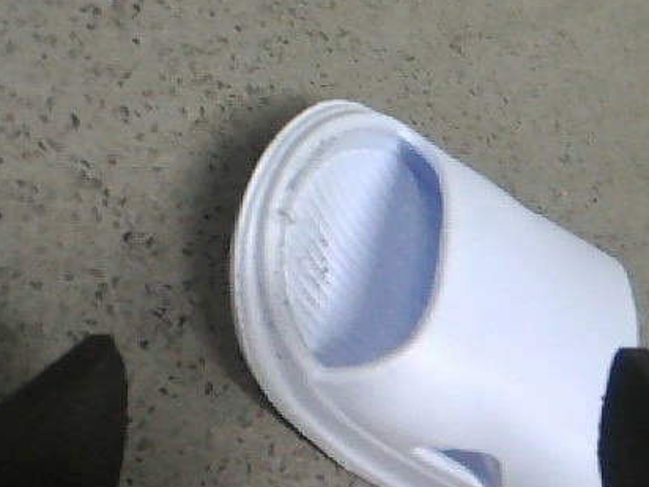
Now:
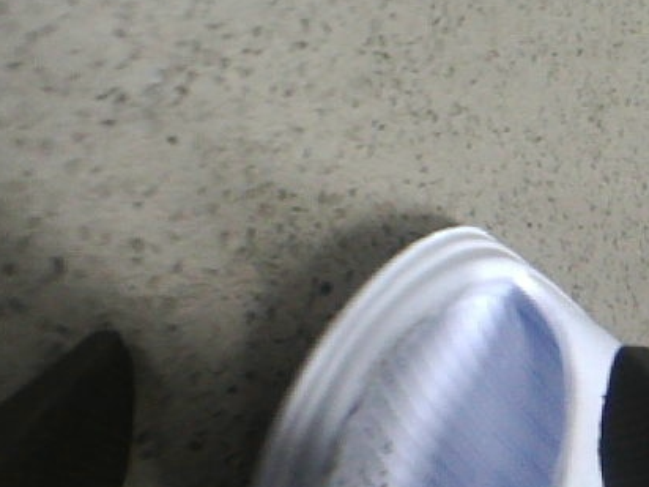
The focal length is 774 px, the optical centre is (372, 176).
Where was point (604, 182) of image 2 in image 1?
[470, 94]
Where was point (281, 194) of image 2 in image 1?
[219, 85]
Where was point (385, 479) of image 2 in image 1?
[325, 264]
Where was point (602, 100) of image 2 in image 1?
[458, 32]
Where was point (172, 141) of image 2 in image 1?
[136, 41]
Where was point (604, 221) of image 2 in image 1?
[475, 124]
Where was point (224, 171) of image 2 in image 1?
[176, 64]
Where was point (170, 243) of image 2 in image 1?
[147, 111]
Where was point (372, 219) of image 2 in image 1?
[290, 108]
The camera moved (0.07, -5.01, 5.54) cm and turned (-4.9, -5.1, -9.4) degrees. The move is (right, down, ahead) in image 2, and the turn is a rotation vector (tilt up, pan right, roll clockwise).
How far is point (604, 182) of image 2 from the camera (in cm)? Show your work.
Same point in image 1: (470, 94)
Lens distortion: small
Without the rotation = (470, 94) rotated by (4.9, 5.1, 9.4) degrees = (560, 48)
Disparity in y = 48 − 182 = -134 px
Pixels from centre = 48 − 176 = -128 px
Depth = (focal length × move down − pixels from centre × move ahead) ÷ disparity = (774 × (-5.01) − (-128) × 5.54) ÷ (-134) = (-3877.74 − (-709.12)) ÷ (-134) = -3168.62 ÷ (-134) = 23.6 cm
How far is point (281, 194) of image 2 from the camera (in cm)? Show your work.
Same point in image 1: (219, 85)
Lens distortion: small
Without the rotation = (219, 85) rotated by (4.9, 5.1, 9.4) degrees = (310, 1)
Disparity in y = 1 − 194 = -193 px
Pixels from centre = 1 − 176 = -175 px
Depth = (focal length × move down − pixels from centre × move ahead) ÷ disparity = (774 × (-5.01) − (-175) × 5.54) ÷ (-193) = (-3877.74 − (-969.5)) ÷ (-193) = -2908.24 ÷ (-193) = 15.1 cm
